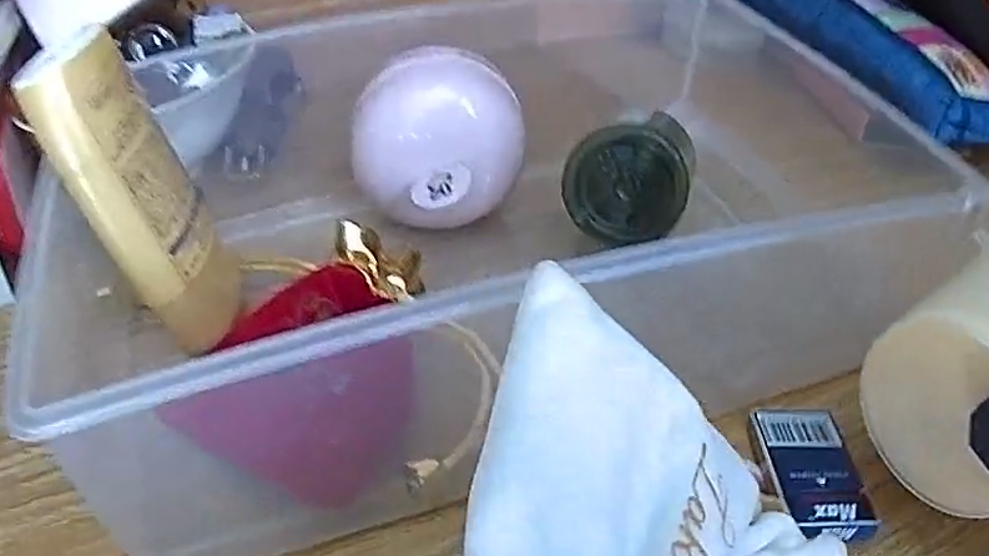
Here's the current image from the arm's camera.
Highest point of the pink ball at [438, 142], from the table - 6.6 cm
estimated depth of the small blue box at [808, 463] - 21.5 cm
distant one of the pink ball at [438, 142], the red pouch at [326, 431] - the pink ball
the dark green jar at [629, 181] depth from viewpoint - 23.6 cm
